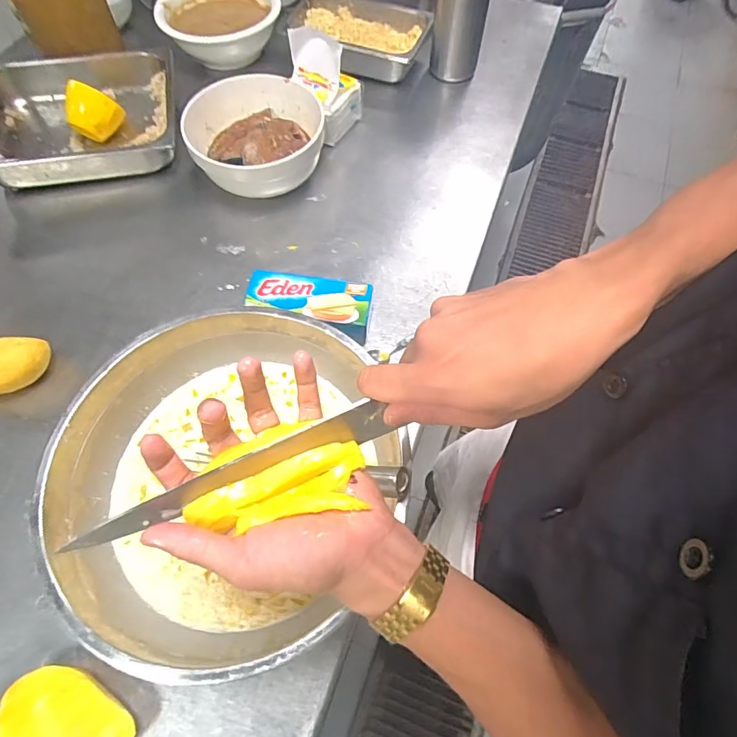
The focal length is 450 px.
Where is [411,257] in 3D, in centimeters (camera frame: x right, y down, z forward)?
(6.3, -16.1, 64.9)

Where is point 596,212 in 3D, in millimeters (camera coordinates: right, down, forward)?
(850, -581, 1669)

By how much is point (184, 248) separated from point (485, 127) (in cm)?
54.9

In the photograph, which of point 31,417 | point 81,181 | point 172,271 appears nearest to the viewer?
point 31,417

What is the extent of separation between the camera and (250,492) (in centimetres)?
27.9

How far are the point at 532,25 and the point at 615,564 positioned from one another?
107.1 cm

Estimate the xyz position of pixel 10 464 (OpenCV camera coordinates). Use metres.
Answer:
(-0.400, 0.108, 0.500)

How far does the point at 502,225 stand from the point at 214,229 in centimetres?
131.8

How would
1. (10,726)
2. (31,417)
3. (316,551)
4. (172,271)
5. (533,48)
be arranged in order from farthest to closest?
(533,48) > (172,271) > (31,417) > (10,726) > (316,551)

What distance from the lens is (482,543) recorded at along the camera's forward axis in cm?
34.6

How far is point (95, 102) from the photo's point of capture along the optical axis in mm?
693

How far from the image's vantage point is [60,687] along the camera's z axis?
15.08 inches

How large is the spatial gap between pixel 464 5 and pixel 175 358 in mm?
712

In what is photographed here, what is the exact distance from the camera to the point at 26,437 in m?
0.52

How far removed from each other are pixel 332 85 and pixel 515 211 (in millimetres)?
1173

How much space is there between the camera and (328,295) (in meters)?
0.56

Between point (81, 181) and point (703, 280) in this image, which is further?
point (81, 181)

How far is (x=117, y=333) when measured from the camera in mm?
596

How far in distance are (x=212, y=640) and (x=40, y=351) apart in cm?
38.9

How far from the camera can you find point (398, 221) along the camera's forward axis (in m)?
0.68

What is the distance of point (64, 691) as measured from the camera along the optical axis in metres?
0.38

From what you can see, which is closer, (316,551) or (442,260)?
(316,551)
